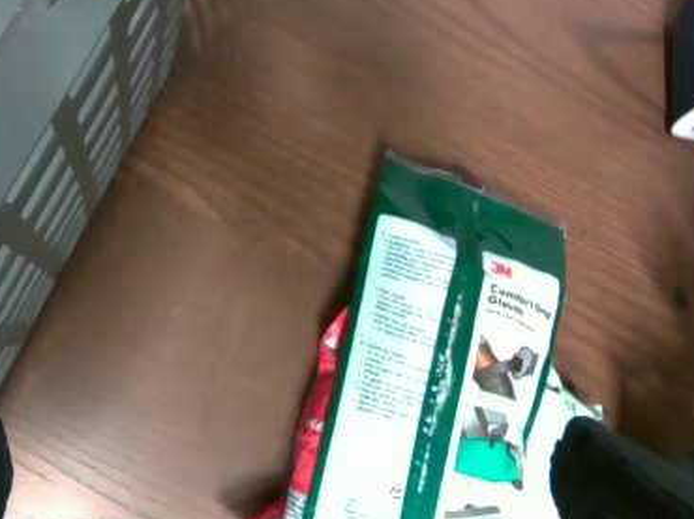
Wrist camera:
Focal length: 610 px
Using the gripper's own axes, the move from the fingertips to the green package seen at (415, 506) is 7.7cm right, 20.6cm down and 16.1cm forward.
